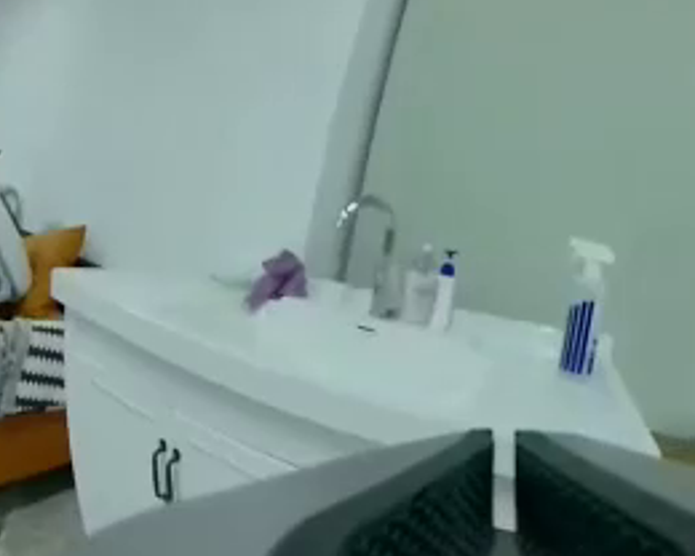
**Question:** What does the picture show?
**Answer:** A robot gripper in front of a white sink vanity with a faucet, a purple cloth and some bottles on it.

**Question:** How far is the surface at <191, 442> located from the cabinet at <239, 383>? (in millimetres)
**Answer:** 196 millimetres.

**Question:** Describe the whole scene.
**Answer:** A white vanity with a sink and dark-handled cabinet doors stands against a pale wall, with a curved chrome faucet at the back. A crumpled purple cloth, two bottles near the faucet and a spray bottle with blue stripes sit on the countertop. At the left edge are orange items and a black-and-white patterned fabric, and the dark gripper fingers are visible at the bottom.

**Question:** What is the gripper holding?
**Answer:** The gripper doesn't appear to be holding anything.

